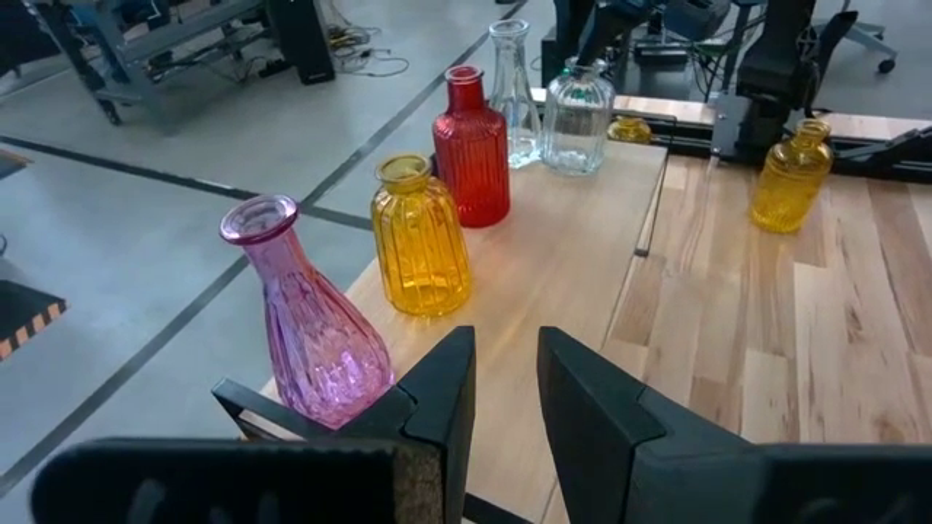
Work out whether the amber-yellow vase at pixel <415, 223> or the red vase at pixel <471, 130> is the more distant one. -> The red vase is the farther one.
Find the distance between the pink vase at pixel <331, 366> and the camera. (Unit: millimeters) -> I'd estimate 251 mm.
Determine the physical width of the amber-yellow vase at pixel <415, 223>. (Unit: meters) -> Probably around 0.057 m.
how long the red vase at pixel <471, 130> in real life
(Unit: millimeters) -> Maybe 128 mm.
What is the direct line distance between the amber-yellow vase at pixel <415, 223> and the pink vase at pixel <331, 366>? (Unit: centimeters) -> roughly 10.1 cm
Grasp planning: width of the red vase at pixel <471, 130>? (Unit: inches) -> 2.2 in wide.
